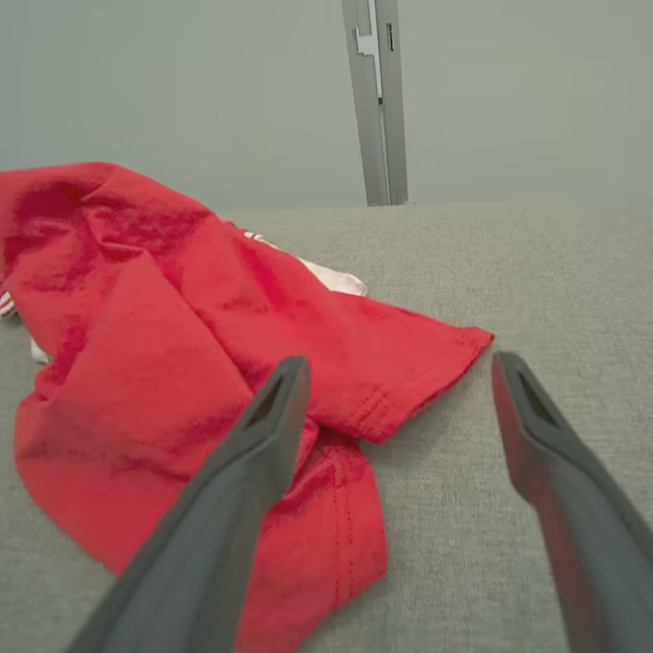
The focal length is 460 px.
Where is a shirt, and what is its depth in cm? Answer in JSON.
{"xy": [162, 351], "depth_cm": 19.7}
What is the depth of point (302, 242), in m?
0.375
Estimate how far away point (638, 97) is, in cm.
64.8
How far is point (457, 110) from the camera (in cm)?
69.1
